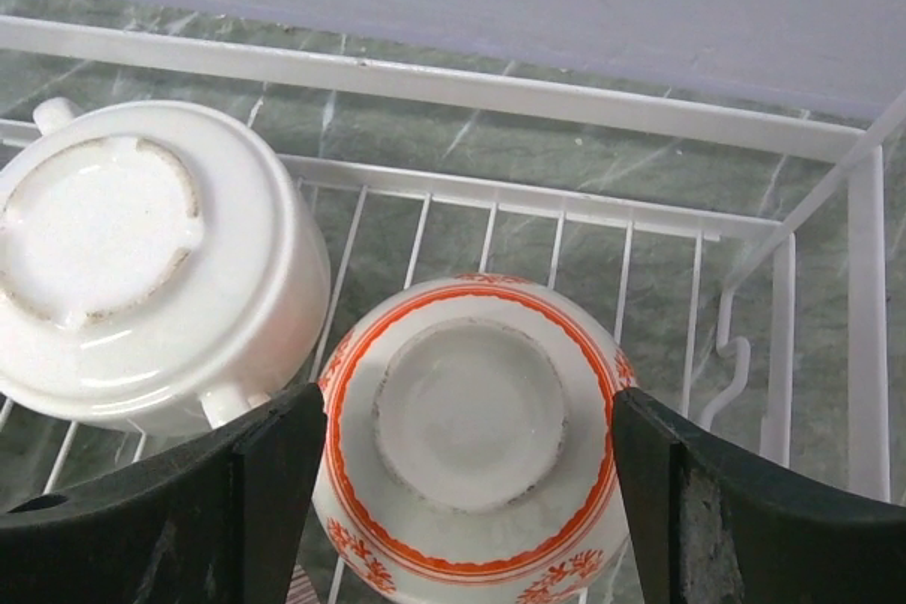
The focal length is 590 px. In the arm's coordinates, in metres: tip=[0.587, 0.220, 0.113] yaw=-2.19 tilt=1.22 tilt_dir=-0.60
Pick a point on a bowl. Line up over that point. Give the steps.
Bowl: at (467, 495)
Where the gripper would land: (477, 392)
Gap right in the picture: about -0.002 m
Gap up in the picture: about -0.025 m
Picture right, in the arm's axes = (cos(yaw), sin(yaw)) = (cos(-2.19), sin(-2.19)) = (-0.580, -0.814)
Picture up, in the arm's axes = (-sin(yaw), cos(yaw)) = (0.814, -0.580)
Move = gap right * picture right + gap up * picture up = -0.002 * (-0.580, -0.814) + (-0.025) * (0.814, -0.580) = (-0.019, 0.016) m
New position = tip + move = (0.587, 0.220) + (-0.019, 0.016) = (0.568, 0.236) m
Length of the move = sqrt((-0.019)^2 + 0.016^2) = 0.025 m
Already lined up (within 0.02 m)? 0.025 >= 0.02, so no
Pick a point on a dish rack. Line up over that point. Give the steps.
Dish rack: at (855, 151)
Where the gripper would land: (477, 392)
Gap right in the picture: about 0.105 m
Gap up in the picture: about 0.066 m
Picture right, in the arm's axes = (cos(yaw), sin(yaw)) = (cos(-2.19), sin(-2.19)) = (-0.580, -0.814)
Picture up, in the arm's axes = (-sin(yaw), cos(yaw)) = (0.814, -0.580)
Move = gap right * picture right + gap up * picture up = 0.105 * (-0.580, -0.814) + 0.066 * (0.814, -0.580) = (-0.007, -0.124) m
New position = tip + move = (0.587, 0.220) + (-0.007, -0.124) = (0.580, 0.096) m
Length of the move = sqrt((-0.007)^2 + (-0.124)^2) = 0.124 m
Already lined up (within 0.02 m)? 0.124 >= 0.02, so no
